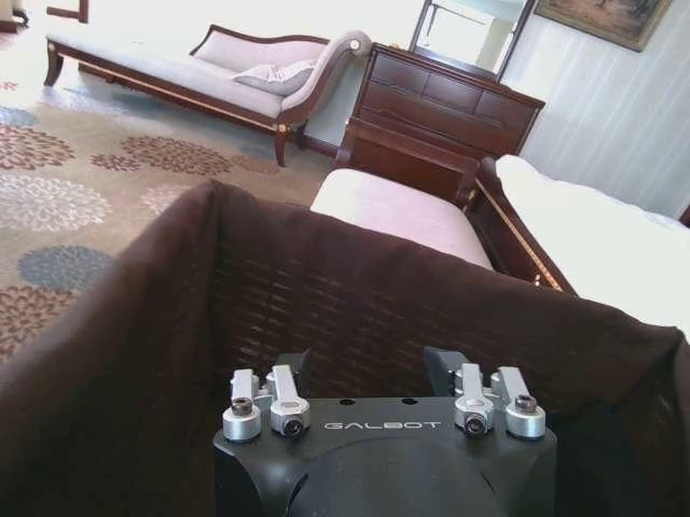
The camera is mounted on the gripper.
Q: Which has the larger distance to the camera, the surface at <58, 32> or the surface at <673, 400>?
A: The surface at <58, 32>.
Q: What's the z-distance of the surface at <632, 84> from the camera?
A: About 3.00 m.
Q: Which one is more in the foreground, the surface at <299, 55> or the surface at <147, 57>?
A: The surface at <147, 57>.
